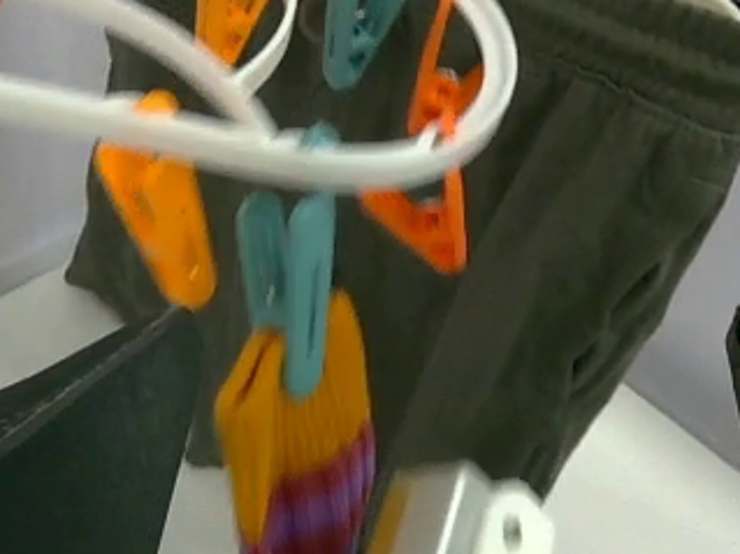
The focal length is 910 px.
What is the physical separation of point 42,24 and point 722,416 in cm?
66.5

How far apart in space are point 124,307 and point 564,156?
1.535 feet

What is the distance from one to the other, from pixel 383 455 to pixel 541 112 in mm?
278

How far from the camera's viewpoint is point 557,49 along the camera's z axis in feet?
1.212

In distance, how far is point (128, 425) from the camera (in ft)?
0.409

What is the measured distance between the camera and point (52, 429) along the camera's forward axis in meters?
0.103

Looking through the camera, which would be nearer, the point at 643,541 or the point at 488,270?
the point at 488,270

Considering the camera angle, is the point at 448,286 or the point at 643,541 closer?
the point at 448,286

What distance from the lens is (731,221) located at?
2.429 feet

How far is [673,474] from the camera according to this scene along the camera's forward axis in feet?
2.600

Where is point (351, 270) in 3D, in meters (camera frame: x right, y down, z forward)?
(-0.010, -0.005, 0.538)

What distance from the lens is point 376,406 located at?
582mm

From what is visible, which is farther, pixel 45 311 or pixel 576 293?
pixel 45 311

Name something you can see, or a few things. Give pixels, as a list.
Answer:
- teal clip (291, 263)

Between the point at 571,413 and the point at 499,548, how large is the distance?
26.0 cm

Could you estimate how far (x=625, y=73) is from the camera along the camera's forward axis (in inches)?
13.97

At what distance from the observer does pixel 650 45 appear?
34.1 cm

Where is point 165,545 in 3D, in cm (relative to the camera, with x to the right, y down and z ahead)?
(-14.1, 18.8, 66.4)
